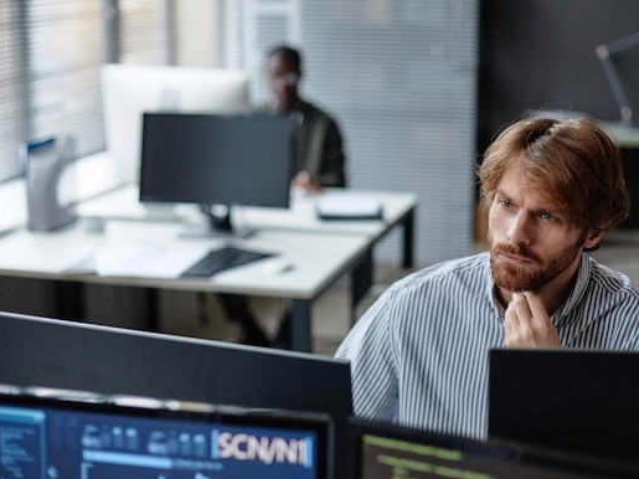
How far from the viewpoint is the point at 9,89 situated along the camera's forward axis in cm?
441

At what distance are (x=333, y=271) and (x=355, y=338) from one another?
1.45 metres

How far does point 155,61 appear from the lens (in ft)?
18.8

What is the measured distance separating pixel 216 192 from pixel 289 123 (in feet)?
1.17

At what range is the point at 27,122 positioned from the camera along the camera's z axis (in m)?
4.55

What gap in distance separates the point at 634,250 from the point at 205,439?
5604 mm

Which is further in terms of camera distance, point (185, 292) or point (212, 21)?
point (212, 21)

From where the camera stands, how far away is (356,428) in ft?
3.47

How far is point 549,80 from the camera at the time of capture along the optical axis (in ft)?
21.2

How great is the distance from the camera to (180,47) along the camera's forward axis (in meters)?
6.00

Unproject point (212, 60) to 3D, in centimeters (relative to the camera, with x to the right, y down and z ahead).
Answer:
(-61, -103, 633)

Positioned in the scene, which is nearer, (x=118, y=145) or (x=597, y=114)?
(x=118, y=145)

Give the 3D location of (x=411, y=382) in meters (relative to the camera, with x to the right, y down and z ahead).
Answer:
(0.16, 0.25, 1.93)

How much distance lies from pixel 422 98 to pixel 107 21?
179cm

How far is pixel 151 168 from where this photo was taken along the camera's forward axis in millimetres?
3841

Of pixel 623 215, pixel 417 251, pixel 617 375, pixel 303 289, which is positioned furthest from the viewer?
pixel 417 251

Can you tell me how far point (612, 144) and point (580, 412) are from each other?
848 millimetres

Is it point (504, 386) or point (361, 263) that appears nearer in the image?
point (504, 386)

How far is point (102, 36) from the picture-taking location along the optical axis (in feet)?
16.7

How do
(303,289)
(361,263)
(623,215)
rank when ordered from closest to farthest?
(623,215), (303,289), (361,263)

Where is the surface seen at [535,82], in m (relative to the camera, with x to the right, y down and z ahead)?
(1.27, -0.92, 6.47)

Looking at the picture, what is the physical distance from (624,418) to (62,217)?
307cm

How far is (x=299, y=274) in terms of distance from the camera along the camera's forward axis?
11.3ft
